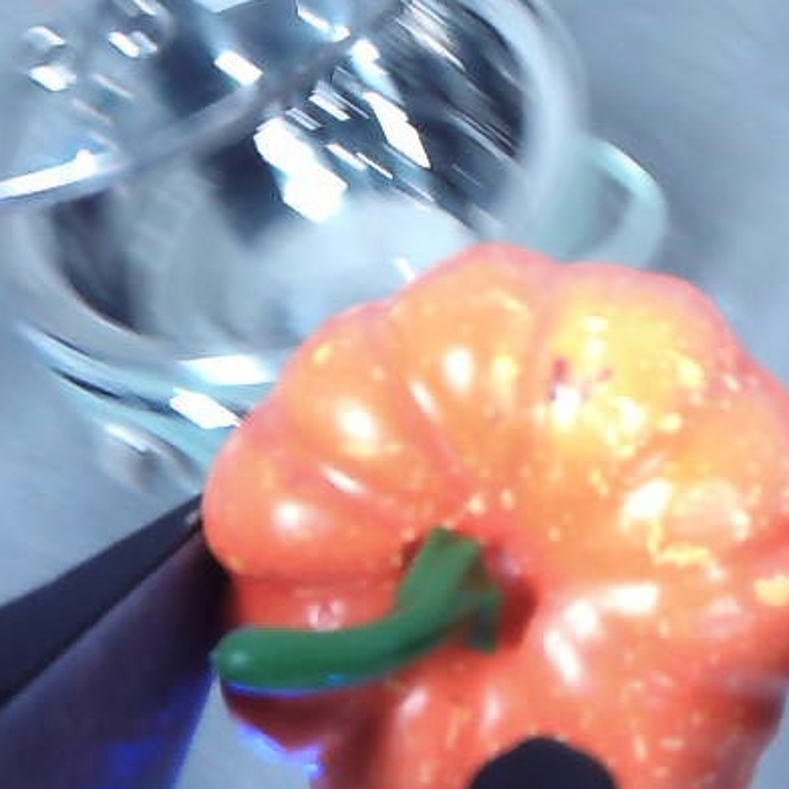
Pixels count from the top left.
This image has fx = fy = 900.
In the photo, the lid is found to the left of the gripper.
The approach-axis offset between the TCP and the lid is 31.4 cm.
